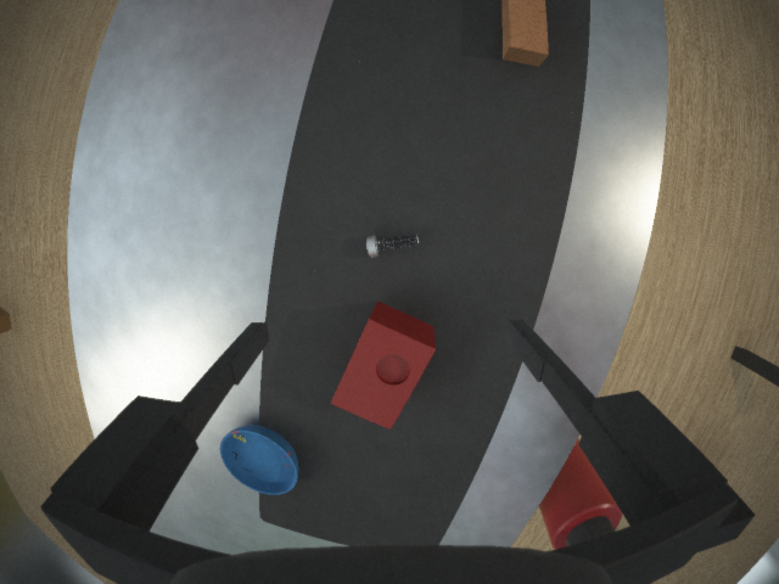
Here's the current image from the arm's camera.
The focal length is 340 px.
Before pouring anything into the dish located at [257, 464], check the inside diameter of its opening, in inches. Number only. 3.1
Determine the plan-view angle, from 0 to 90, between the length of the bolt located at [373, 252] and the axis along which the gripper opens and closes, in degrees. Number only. 9
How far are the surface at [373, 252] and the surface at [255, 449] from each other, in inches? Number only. 9.0
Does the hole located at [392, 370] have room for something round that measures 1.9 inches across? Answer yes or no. No.
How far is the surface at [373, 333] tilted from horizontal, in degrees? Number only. 0
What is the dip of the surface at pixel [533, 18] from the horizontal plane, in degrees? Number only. 0
